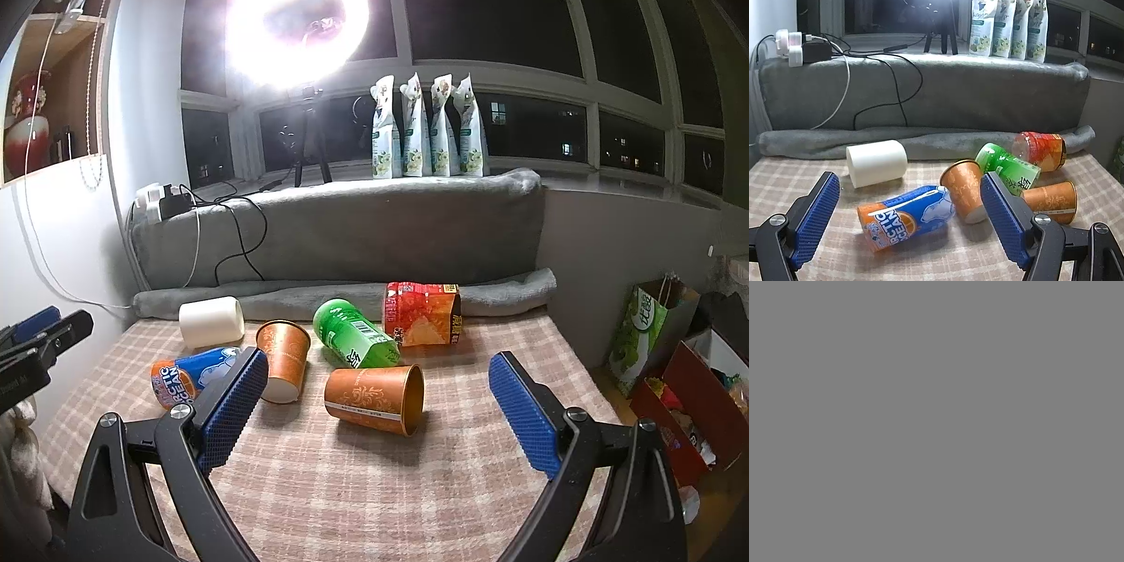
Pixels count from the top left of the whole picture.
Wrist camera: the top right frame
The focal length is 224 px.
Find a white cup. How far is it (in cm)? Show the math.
Pixel: (877, 163)
Opposite edges: (873, 142), (881, 183)
Size in the image = √((881 − 873)² + (183 − 142)²) = 42 px
True size ≈ 7.0 cm
Distance from the camera = focal length × true size / size in the image = 224 × 7.0 / 42 = 37.3 cm
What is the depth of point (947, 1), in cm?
47.8
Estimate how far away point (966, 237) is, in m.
0.277
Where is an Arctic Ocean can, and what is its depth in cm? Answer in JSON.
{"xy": [907, 217], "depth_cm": 25.3}
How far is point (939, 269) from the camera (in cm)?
22.9
